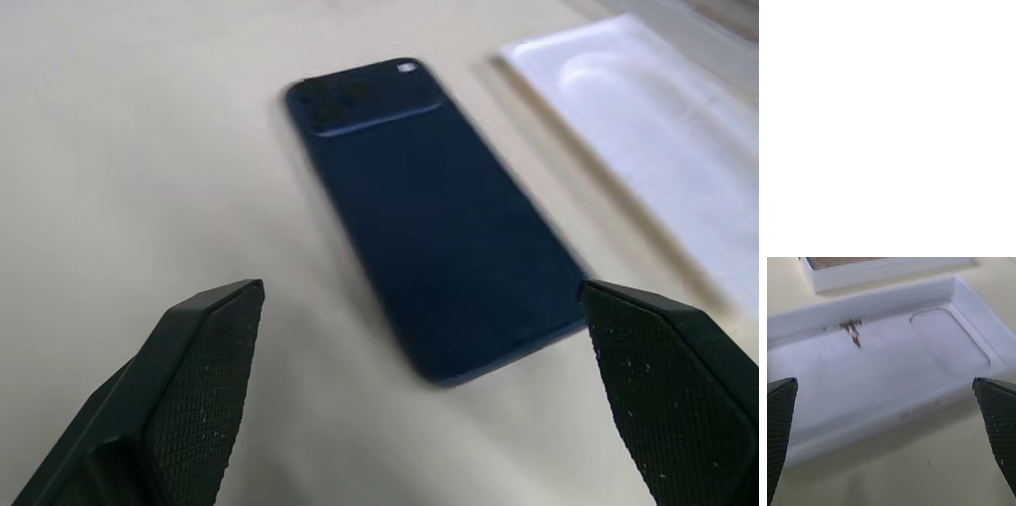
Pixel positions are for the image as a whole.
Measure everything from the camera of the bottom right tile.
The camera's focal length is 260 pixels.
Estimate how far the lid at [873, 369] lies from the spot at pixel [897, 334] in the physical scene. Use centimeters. approx 4.2cm
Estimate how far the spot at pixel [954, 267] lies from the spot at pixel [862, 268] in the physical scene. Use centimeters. approx 10.8cm
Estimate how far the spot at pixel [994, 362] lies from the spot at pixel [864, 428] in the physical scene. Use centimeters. approx 11.9cm
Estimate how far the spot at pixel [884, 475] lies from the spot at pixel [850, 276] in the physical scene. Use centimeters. approx 17.6cm
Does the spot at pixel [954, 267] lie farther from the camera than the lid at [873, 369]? Yes
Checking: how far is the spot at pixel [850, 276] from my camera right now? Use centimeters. The spot at pixel [850, 276] sits about 23.1cm away.
